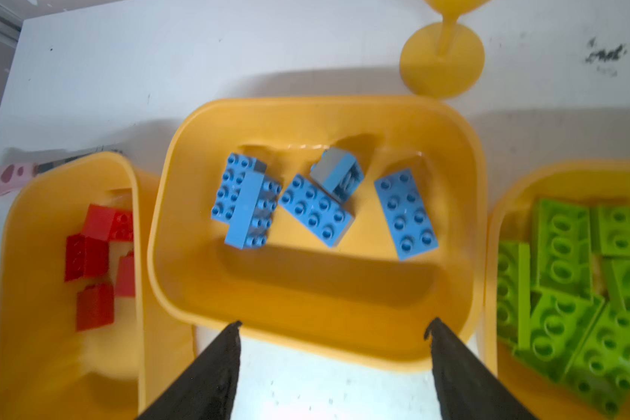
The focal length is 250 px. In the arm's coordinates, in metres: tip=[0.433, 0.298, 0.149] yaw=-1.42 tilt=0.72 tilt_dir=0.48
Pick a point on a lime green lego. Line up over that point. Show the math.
Lime green lego: at (626, 228)
Where the gripper would land: (376, 285)
Error right in the image ≈ 0.170 m
Error up in the image ≈ 0.041 m
Image right, in the arm's axes = (cos(yaw), sin(yaw)) = (cos(-1.42), sin(-1.42)) = (0.150, -0.989)
Image up, in the arm's axes = (-sin(yaw), cos(yaw)) = (0.989, 0.150)
Move = error right × image right + error up × image up = 0.170 × (0.150, -0.989) + 0.041 × (0.989, 0.150) = (0.066, -0.162) m
New position = tip + move = (0.433, 0.298) + (0.066, -0.162) = (0.499, 0.136) m
Distance to move = √(0.066² + (-0.162)²) = 0.175 m
Lined up to begin with (within 0.02 m)? 0.175 ≥ 0.02, so no
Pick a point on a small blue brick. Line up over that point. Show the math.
Small blue brick: at (401, 202)
Where the gripper would land: (376, 285)
Error right in the image ≈ 0.025 m
Error up in the image ≈ 0.064 m
Image right, in the arm's axes = (cos(yaw), sin(yaw)) = (cos(-1.42), sin(-1.42)) = (0.150, -0.989)
Image up, in the arm's axes = (-sin(yaw), cos(yaw)) = (0.989, 0.150)
Move = error right × image right + error up × image up = 0.025 × (0.150, -0.989) + 0.064 × (0.989, 0.150) = (0.067, -0.015) m
New position = tip + move = (0.433, 0.298) + (0.067, -0.015) = (0.500, 0.283) m
Distance to move = √(0.067² + (-0.015)²) = 0.069 m
Lined up to begin with (within 0.02 m)? 0.069 ≥ 0.02, so no
